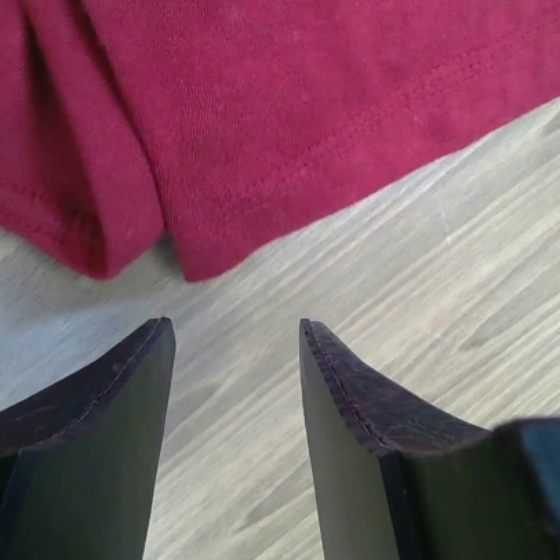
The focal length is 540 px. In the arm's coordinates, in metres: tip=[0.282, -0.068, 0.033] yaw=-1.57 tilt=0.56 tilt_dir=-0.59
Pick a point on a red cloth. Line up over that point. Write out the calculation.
Red cloth: at (97, 91)
Going straight down, the gripper lands at: (212, 292)
Offset right in the picture ≈ -0.029 m
Offset up in the picture ≈ 0.064 m
Picture right, in the arm's axes = (cos(yaw), sin(yaw)) = (cos(-1.57), sin(-1.57)) = (0.001, -1.000)
Picture up, in the arm's axes = (-sin(yaw), cos(yaw)) = (1.000, 0.001)
Move = offset right × picture right + offset up × picture up = -0.029 × (0.001, -1.000) + 0.064 × (1.000, 0.001) = (0.064, 0.029) m
New position = tip + move = (0.282, -0.068) + (0.064, 0.029) = (0.346, -0.039) m
Distance to move = √(0.064² + 0.029²) = 0.070 m
Lined up to begin with (within 0.02 m)? 0.070 ≥ 0.02, so no
